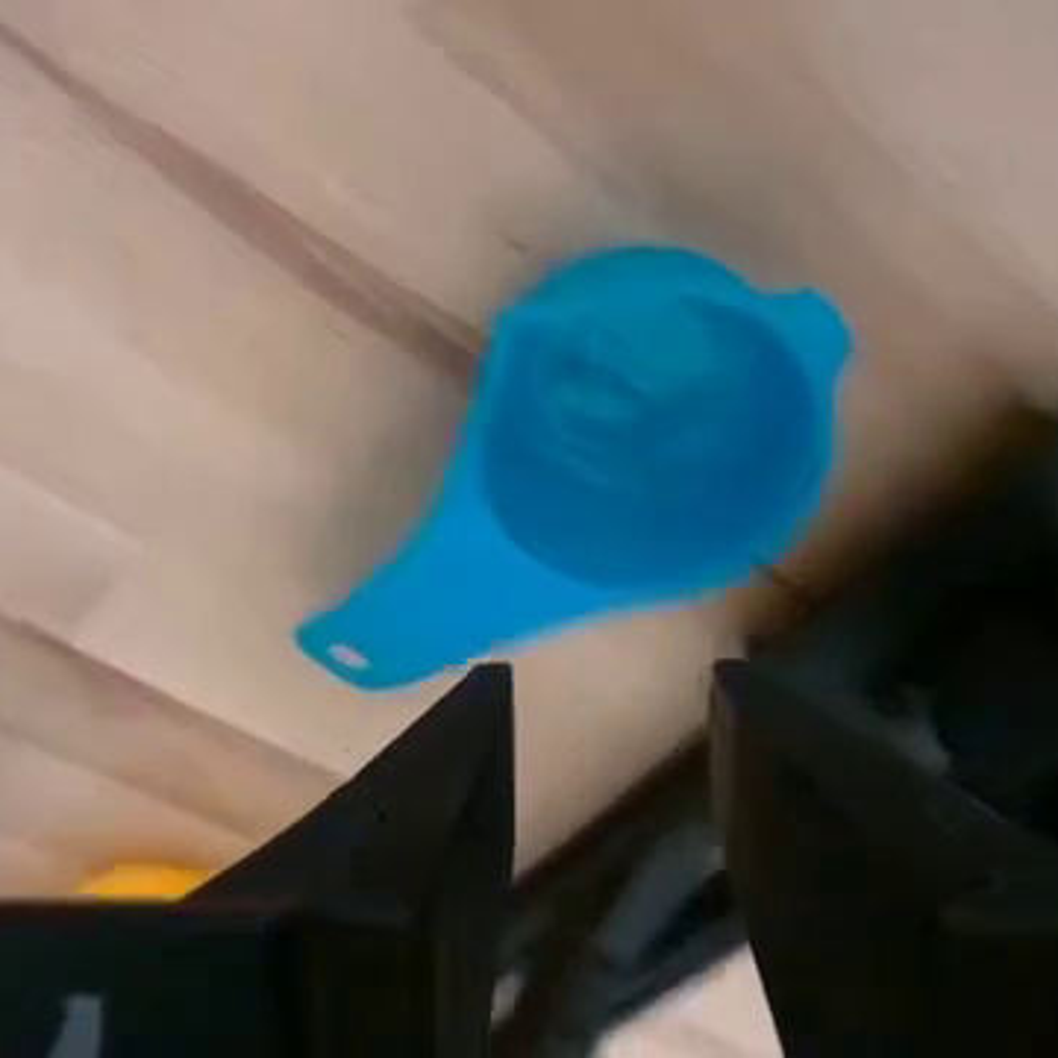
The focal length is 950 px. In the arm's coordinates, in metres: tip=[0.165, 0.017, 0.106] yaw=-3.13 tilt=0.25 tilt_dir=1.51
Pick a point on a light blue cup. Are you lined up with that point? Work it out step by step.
Light blue cup: at (645, 442)
Spot straight below the gripper: (591, 337)
Gap right in the image ≈ 0.013 m
Gap up in the image ≈ -0.023 m
Image right, in the arm's axes = (cos(yaw), sin(yaw)) = (cos(-3.13), sin(-3.13)) = (-1.000, -0.012)
Image up, in the arm's axes = (-sin(yaw), cos(yaw)) = (0.012, -1.000)
Move = gap right × image right + gap up × image up = 0.013 × (-1.000, -0.012) + (-0.023) × (0.012, -1.000) = (-0.013, 0.023) m
New position = tip + move = (0.165, 0.017) + (-0.013, 0.023) = (0.152, 0.040) m
Distance to move = √((-0.013)² + 0.023²) = 0.026 m
Lined up (within 0.02 m)? 0.026 ≥ 0.02, so no
